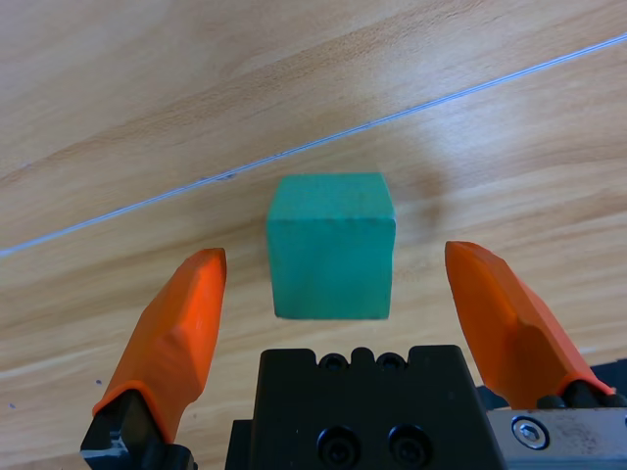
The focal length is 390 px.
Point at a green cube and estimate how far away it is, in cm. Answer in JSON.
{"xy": [331, 222], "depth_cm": 11.7}
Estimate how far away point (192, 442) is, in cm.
24.3
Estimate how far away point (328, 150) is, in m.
0.147
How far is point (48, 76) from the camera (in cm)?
13.9
